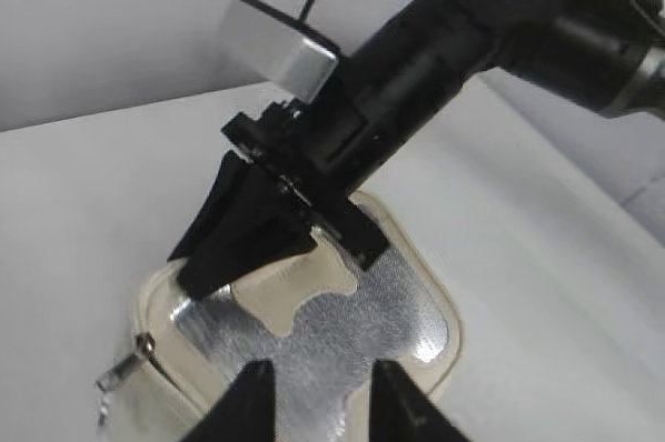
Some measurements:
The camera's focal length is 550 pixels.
> How far to go forward till I'm level with the bag at pixel x=398, y=323 in m?
0.195 m
> Side offset from my fingertips to the bag at pixel x=398, y=323 in m?
0.050 m right
